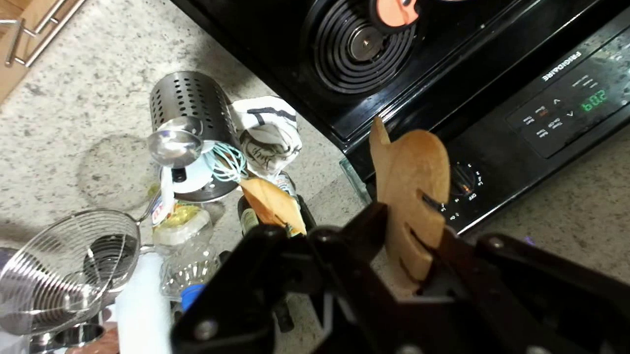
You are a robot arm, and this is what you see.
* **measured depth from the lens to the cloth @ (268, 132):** 67.0 cm
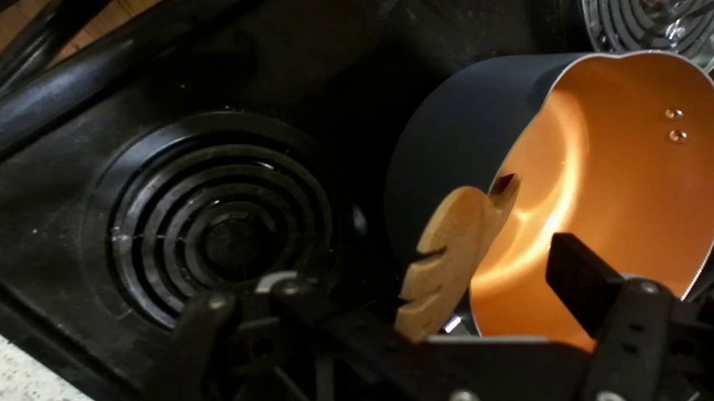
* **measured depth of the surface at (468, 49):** 33.0 cm
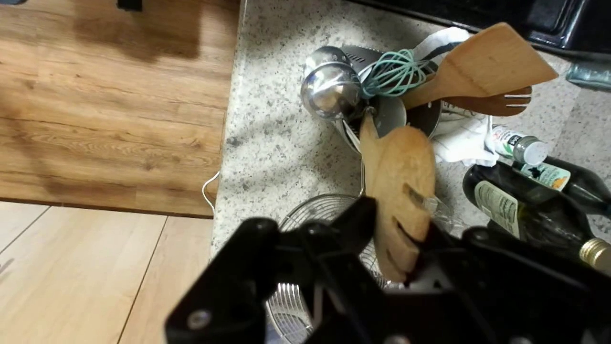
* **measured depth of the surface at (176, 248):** 123.8 cm
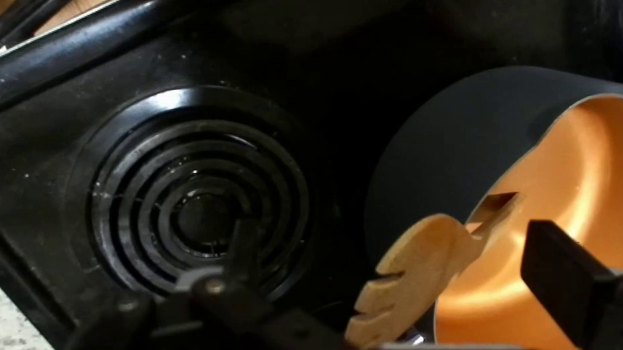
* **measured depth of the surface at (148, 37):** 29.4 cm
